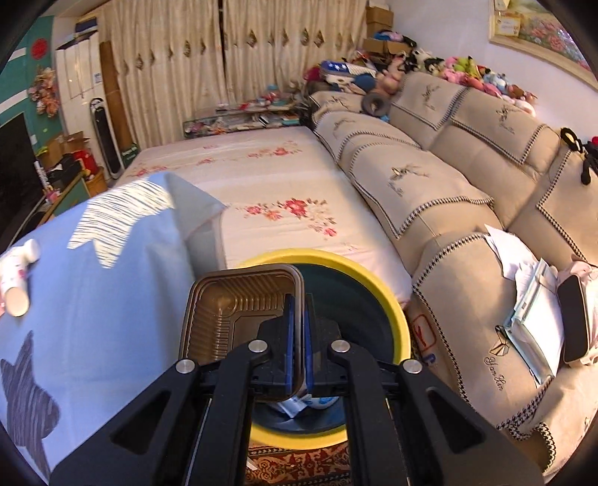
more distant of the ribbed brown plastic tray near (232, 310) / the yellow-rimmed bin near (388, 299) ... yellow-rimmed bin
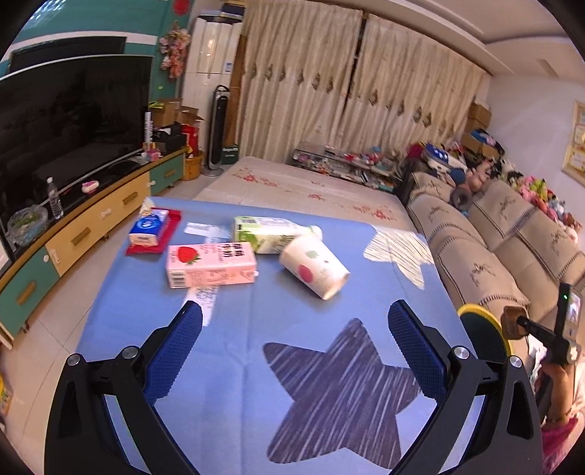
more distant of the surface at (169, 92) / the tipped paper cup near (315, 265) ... surface at (169, 92)
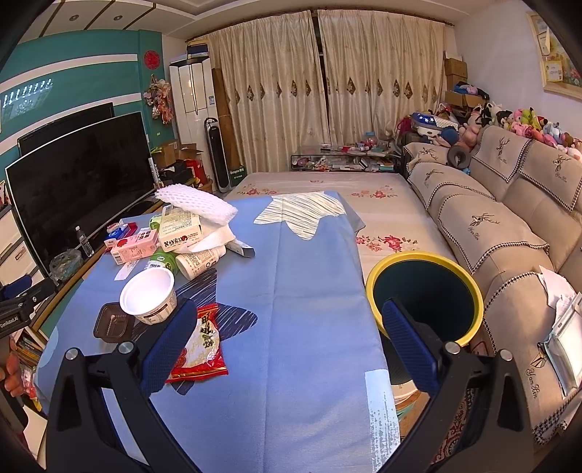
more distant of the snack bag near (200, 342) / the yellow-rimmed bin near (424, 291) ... yellow-rimmed bin
